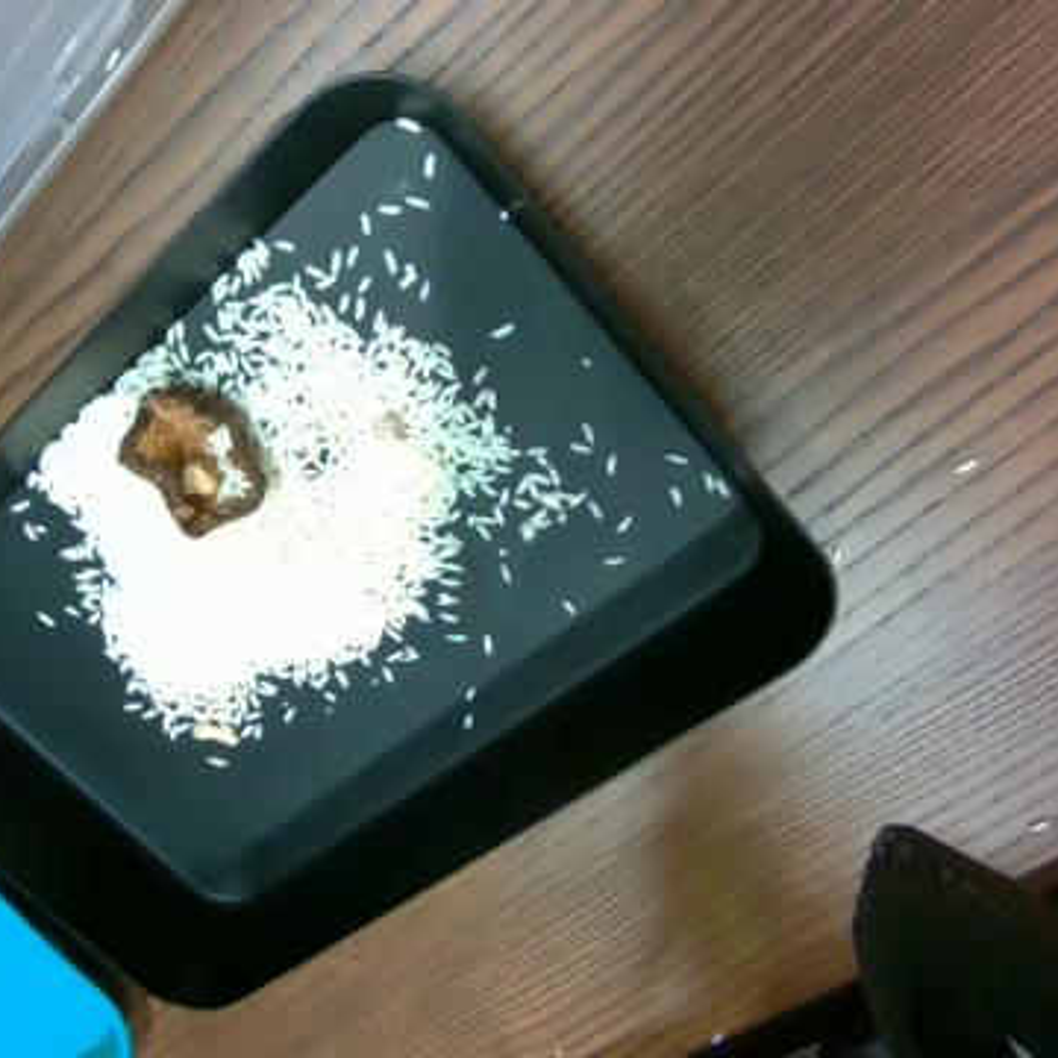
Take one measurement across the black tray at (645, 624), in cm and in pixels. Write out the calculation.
Actual size ≈ 19.7 cm
Edge pixels: (81, 343), (496, 845)
Size in pixels = √((496 − 81)² + (845 − 343)²) = 651 px
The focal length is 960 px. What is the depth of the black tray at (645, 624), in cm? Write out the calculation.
Distance = focal length × actual size / size in pixels = 960 × 19.7 / 651 = 29.1 cm
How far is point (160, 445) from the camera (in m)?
0.269
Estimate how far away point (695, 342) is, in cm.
26.1
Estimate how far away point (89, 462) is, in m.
0.296
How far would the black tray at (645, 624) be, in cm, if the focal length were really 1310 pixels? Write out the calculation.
Distance = focal length × actual size / size in pixels = 1310 × 19.7 / 651 = 39.6 cm
